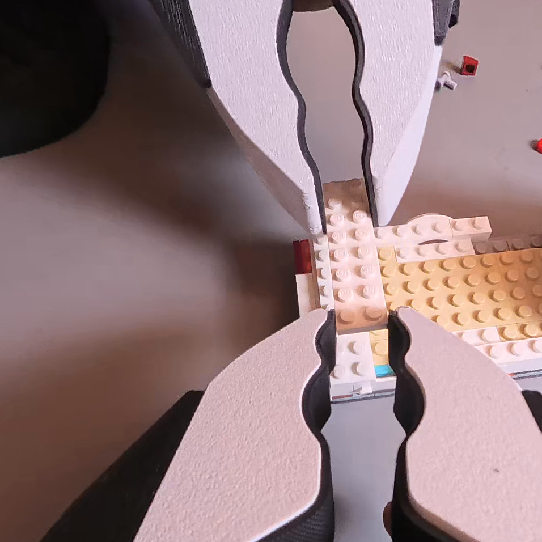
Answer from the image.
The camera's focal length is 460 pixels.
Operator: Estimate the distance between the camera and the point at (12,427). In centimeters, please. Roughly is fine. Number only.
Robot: 19
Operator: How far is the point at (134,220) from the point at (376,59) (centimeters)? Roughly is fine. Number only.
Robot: 14
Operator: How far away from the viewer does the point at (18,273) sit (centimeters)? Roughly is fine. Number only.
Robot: 23
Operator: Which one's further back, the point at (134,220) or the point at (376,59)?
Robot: point at (134,220)
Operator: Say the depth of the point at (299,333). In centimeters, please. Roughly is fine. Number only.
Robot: 11
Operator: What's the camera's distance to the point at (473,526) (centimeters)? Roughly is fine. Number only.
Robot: 6
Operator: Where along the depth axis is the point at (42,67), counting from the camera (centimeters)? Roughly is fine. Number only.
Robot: 27
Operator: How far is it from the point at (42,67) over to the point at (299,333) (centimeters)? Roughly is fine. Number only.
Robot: 22
